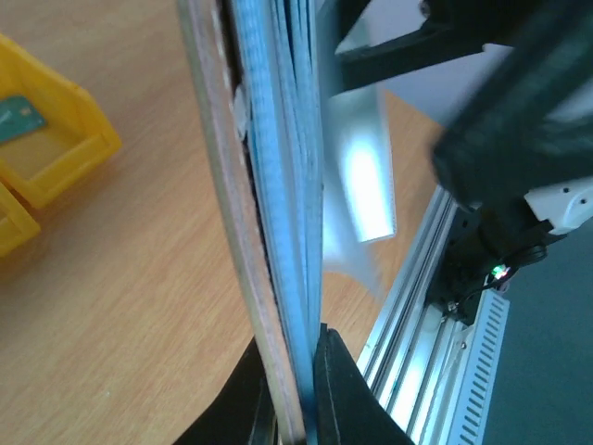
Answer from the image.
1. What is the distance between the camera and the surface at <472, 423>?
Around 0.420 meters.
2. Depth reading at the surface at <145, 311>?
Close to 0.378 meters.
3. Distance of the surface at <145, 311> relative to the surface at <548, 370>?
Roughly 0.521 meters in a straight line.
